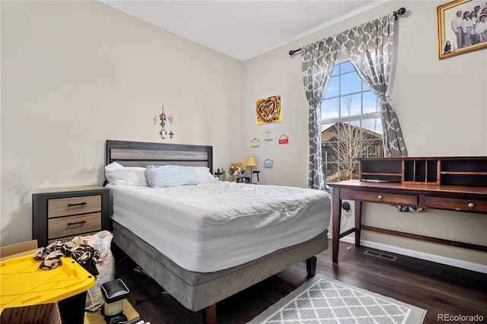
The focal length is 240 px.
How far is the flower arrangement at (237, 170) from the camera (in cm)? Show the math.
Edge pixels: (228, 169), (245, 169)
True span ~ 28.2 cm
Apparent span = 245 - 228 = 17 px
Distance from the camera = focal length * true span / apparent span = 240 * 28.2 / 17 = 398.1 cm
